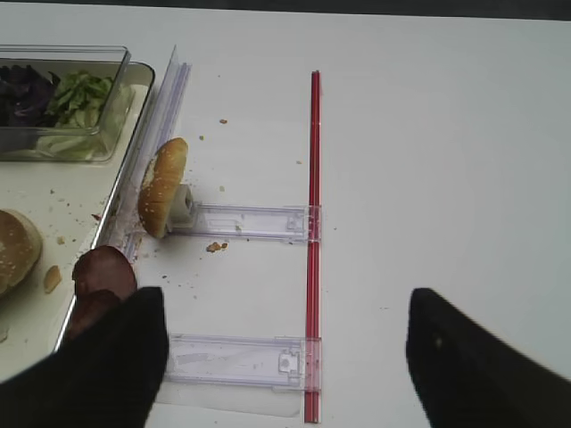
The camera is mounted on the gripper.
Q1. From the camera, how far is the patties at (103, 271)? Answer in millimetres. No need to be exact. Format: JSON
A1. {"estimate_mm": 334}

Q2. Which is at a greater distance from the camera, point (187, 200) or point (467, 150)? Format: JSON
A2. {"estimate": "point (467, 150)"}

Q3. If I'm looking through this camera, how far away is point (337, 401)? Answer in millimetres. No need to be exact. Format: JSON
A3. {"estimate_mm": 316}

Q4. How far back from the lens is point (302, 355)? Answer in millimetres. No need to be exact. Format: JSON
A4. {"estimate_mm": 335}

